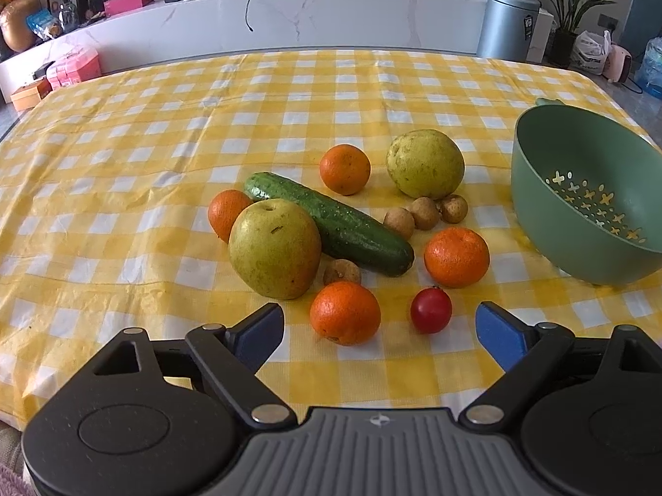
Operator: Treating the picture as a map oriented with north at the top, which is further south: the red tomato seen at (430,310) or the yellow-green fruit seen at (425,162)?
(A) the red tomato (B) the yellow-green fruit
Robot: A
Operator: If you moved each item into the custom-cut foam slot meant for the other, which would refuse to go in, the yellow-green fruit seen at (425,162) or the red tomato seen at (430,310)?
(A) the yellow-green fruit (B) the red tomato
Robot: A
